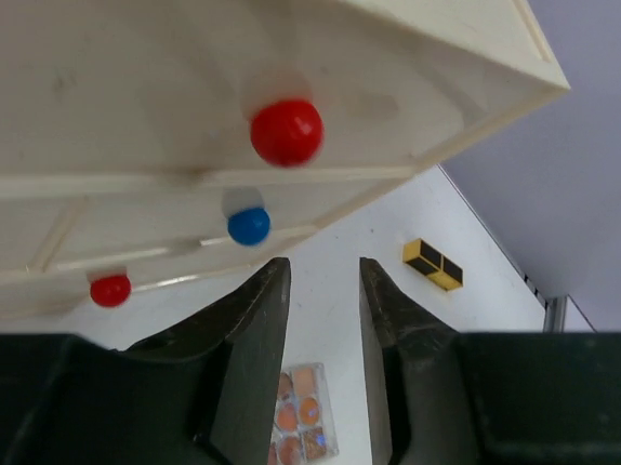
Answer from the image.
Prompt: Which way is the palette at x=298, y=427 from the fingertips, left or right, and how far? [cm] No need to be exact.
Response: left: 2 centimetres

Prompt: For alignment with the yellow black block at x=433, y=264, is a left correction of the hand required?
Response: no

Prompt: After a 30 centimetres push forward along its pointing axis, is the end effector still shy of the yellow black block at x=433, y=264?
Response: no

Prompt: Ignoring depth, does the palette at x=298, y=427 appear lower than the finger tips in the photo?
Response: yes

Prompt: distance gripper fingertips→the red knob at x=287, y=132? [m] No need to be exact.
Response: 0.06 metres

